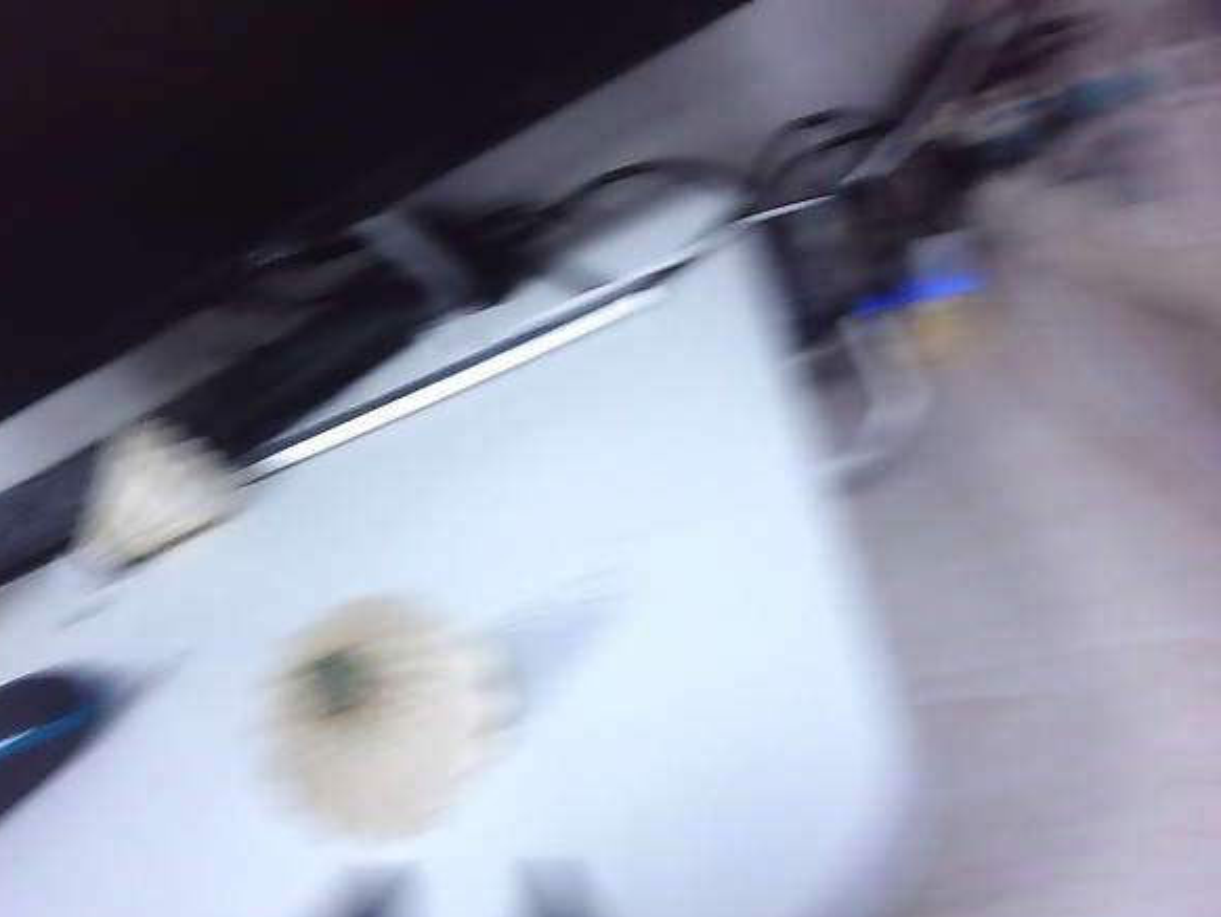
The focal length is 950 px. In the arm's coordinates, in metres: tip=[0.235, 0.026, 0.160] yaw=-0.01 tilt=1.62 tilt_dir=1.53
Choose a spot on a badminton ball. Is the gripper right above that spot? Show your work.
Badminton ball: pixel (366, 756)
Where the gripper would land: below the image
Error right in the image ~ -0.103 m
Error up in the image ~ 0.146 m
Image right, in the arm's axes = (cos(yaw), sin(yaw)) = (cos(-0.01), sin(-0.01)) = (1.000, -0.010)
Image up, in the arm's axes = (-sin(yaw), cos(yaw)) = (0.010, 1.000)
Move = error right * image right + error up * image up = -0.103 * (1.000, -0.010) + 0.146 * (0.010, 1.000) = (-0.102, 0.147) m
Target = tip + move = (0.235, 0.026) + (-0.102, 0.147) = (0.133, 0.173) m
Distance to move = sqrt((-0.102)**2 + 0.147**2) = 0.179 m
Lined up (within 0.02 m)? 0.179 >= 0.02, so no
